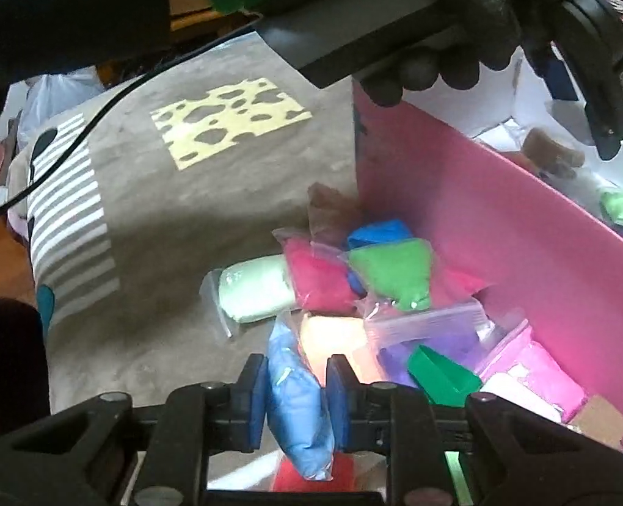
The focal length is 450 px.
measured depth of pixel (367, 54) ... 17.9 centimetres
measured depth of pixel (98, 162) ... 42.7 centimetres
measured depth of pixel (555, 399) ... 20.6 centimetres
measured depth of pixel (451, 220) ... 24.9 centimetres
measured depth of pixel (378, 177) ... 29.3 centimetres
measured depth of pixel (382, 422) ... 9.4 centimetres
